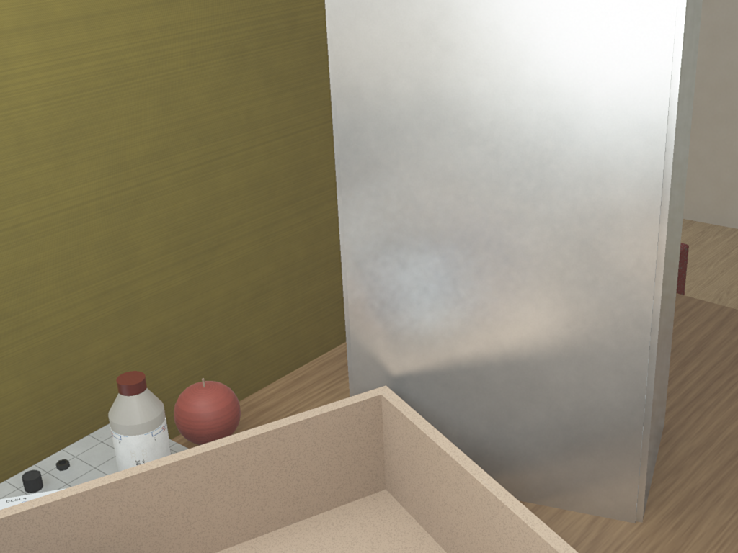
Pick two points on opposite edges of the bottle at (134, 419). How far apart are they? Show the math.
Real span ~ 5.6 cm
Edges: (109, 424), (164, 414)
Span in the image = sqrt((164 - 109)**2 + (424 - 414)**2) = 56 px
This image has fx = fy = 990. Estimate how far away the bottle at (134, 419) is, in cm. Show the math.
Depth = focal length * real span / span in the image = 990 * 5.6 / 56 = 99.0 cm
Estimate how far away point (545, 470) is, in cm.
100.0
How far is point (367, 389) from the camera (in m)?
1.042
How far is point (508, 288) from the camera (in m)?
0.933
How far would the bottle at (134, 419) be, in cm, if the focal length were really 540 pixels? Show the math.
Depth = focal length * real span / span in the image = 540 * 5.6 / 56 = 54.0 cm
